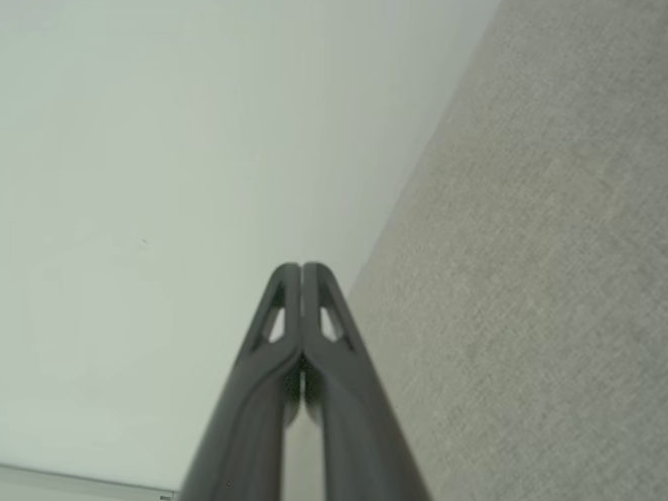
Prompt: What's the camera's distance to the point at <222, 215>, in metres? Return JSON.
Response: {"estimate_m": 0.677}

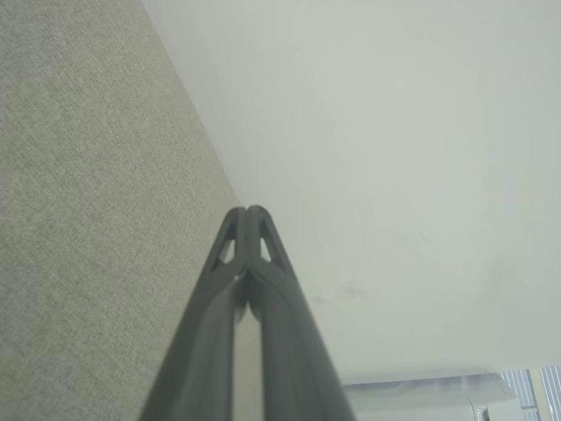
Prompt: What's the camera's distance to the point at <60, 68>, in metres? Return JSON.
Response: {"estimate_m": 0.195}

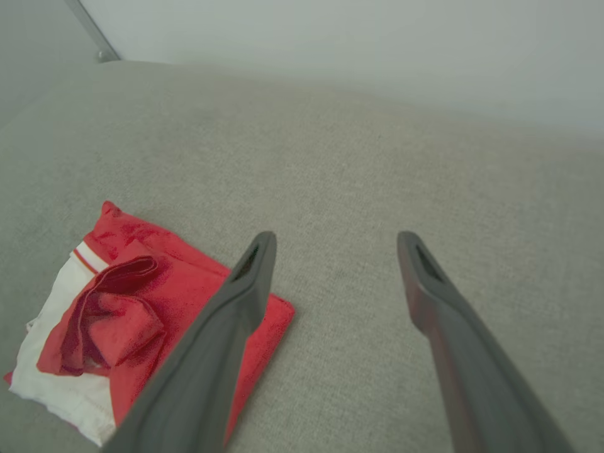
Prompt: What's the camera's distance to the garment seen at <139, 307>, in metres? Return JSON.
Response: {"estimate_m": 0.237}

